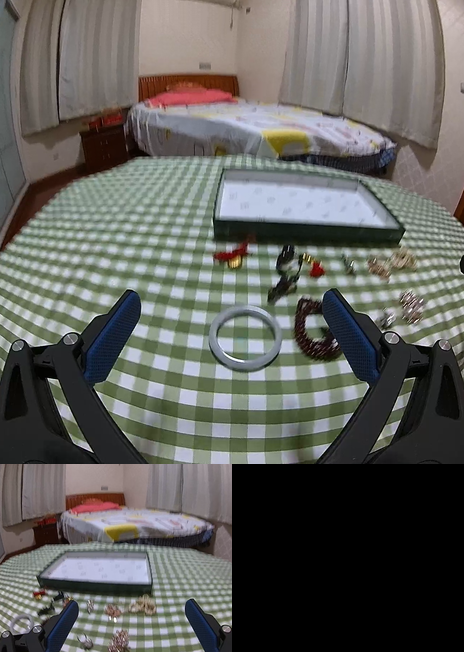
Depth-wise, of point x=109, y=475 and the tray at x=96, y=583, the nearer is the tray at x=96, y=583.
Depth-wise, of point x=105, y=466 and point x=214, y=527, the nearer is point x=214, y=527.
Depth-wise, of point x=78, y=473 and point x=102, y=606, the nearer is point x=102, y=606.
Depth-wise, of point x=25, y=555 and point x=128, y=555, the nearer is point x=128, y=555.
